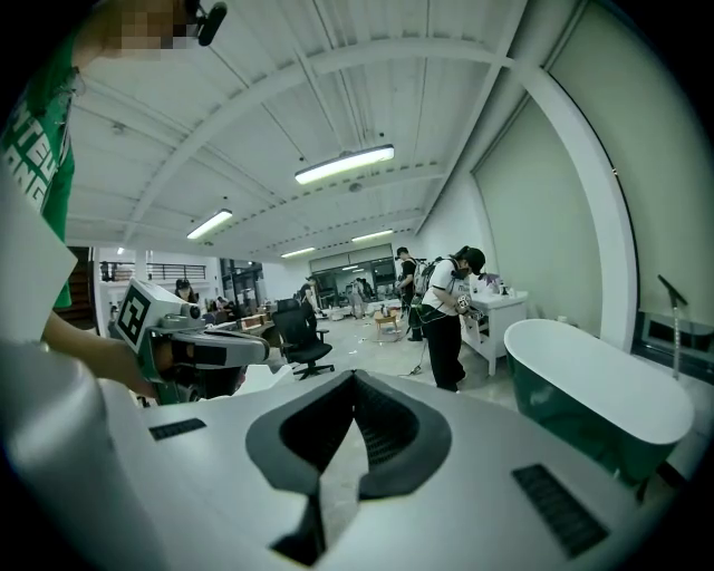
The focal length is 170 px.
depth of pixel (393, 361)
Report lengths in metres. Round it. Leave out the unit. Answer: 2.28
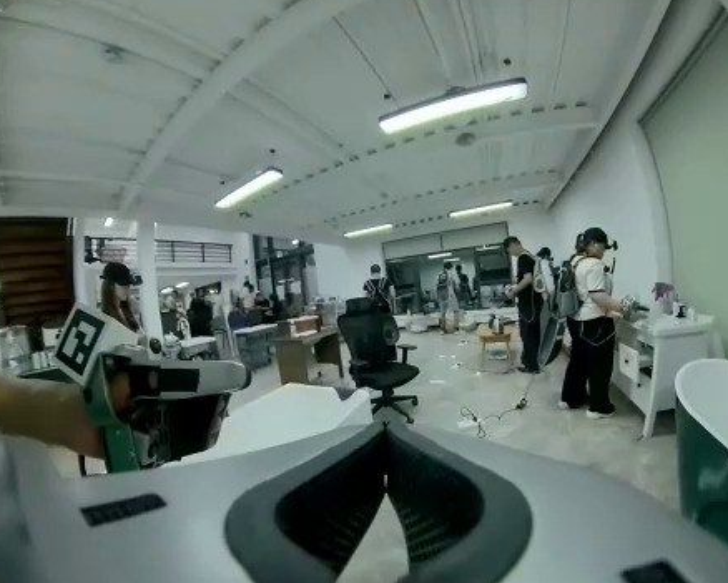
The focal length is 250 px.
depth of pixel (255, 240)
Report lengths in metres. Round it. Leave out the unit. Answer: 5.46
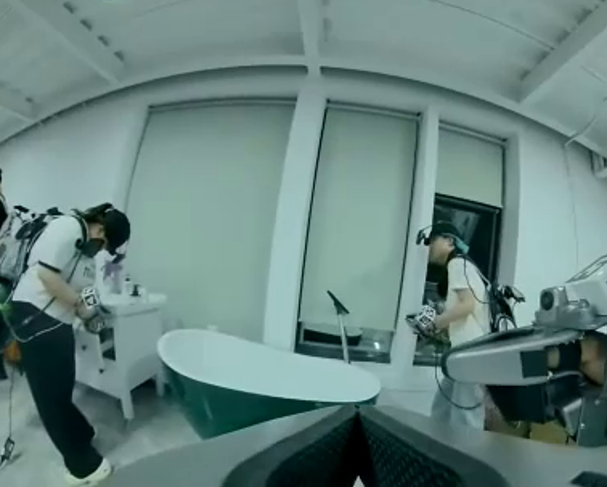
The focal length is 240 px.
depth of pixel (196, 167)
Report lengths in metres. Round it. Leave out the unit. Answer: 2.11
